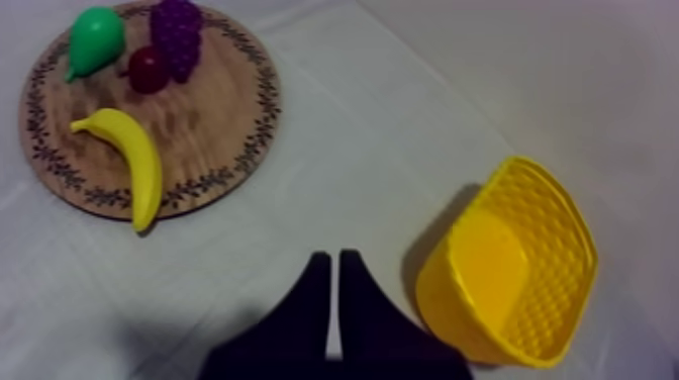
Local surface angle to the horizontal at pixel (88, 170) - 10 deg
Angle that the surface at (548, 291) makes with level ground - 73 deg
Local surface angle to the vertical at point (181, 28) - 71 deg
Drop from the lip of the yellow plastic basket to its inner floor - 9.6 cm
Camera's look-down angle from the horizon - 57 deg
